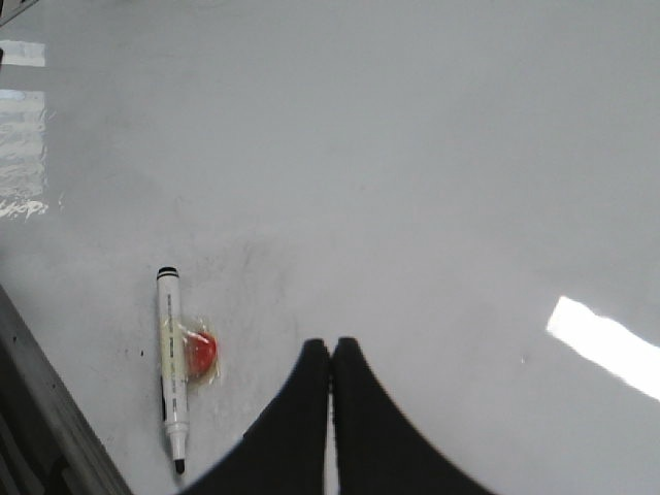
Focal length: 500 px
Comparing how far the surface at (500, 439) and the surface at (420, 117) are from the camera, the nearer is the surface at (500, 439).
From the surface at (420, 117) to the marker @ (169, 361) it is 0.253 m.
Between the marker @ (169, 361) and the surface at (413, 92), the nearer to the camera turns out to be the marker @ (169, 361).
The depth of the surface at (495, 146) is 0.357 m.
